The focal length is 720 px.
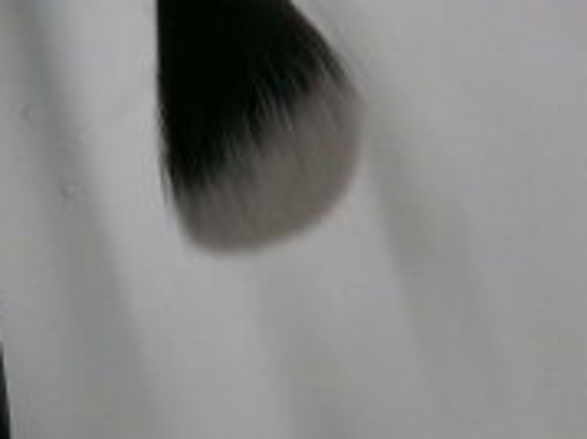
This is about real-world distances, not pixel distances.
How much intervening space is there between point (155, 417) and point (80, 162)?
75mm

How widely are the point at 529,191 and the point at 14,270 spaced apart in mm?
146

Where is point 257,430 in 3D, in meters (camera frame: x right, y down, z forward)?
(-0.010, 0.062, 0.202)

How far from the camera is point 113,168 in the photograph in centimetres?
19.8

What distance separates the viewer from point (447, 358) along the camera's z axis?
20.4cm

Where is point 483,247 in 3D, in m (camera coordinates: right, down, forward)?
(0.054, 0.008, 0.203)

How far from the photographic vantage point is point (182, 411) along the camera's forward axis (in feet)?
0.660

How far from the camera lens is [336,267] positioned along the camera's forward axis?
202mm

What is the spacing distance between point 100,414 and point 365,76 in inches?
4.77

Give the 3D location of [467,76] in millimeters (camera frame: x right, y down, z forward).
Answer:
(48, -39, 201)

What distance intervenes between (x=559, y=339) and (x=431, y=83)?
8.2 cm

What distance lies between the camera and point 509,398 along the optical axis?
8.09 inches

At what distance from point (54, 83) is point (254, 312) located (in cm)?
8.3

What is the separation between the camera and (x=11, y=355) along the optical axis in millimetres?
199

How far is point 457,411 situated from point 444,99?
0.292ft

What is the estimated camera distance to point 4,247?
198 millimetres

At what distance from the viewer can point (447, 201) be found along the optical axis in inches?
7.97

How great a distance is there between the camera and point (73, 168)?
0.197 meters
